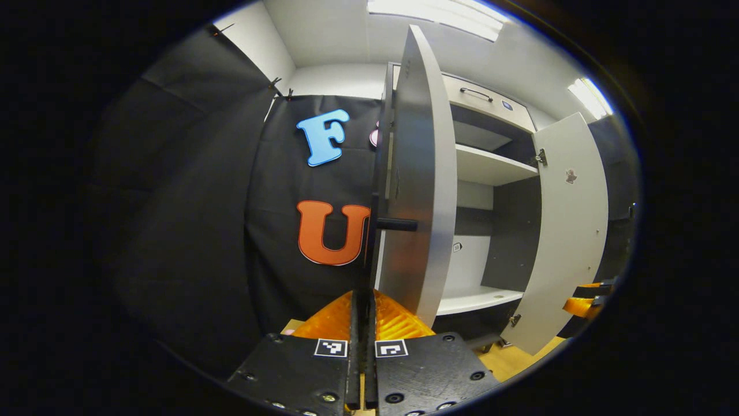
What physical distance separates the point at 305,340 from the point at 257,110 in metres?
0.89

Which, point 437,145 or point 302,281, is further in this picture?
point 302,281

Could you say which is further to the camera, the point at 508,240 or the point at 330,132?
the point at 330,132

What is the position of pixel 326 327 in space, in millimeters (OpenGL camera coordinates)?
(-24, -76, -85)

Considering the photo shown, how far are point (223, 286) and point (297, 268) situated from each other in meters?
0.32

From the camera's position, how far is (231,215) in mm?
541

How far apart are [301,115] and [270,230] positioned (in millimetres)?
629

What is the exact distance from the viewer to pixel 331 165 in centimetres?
74.2

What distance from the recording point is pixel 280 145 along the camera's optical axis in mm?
704

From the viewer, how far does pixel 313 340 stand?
65 mm

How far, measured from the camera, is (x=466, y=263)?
0.59 metres

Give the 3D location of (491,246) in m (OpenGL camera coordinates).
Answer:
(0.472, -0.154, -0.586)

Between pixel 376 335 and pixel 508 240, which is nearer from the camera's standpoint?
pixel 376 335

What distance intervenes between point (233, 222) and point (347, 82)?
1.03 meters

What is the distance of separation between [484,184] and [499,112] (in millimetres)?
328

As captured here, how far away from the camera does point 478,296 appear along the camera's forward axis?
16.84 inches

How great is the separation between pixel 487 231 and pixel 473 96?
53.5cm

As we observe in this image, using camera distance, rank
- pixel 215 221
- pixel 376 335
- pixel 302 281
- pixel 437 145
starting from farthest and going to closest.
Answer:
pixel 302 281 > pixel 215 221 > pixel 437 145 > pixel 376 335

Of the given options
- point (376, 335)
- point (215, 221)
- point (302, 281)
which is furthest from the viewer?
point (302, 281)

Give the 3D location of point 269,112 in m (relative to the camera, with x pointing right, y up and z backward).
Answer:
(-0.490, 0.552, -0.698)

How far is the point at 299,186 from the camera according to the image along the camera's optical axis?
71.3cm

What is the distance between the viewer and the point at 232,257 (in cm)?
53.4

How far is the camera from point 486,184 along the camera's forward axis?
1.901 ft
